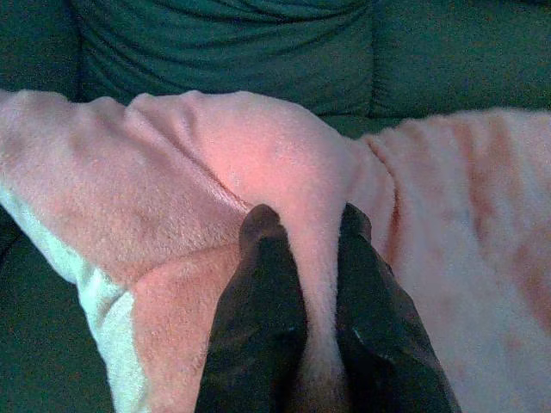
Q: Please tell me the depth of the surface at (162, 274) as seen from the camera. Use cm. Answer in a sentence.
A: The depth of the surface at (162, 274) is 10.3 centimetres.
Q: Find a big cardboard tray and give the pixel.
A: I can't tell, because I don't see any big cardboard tray.
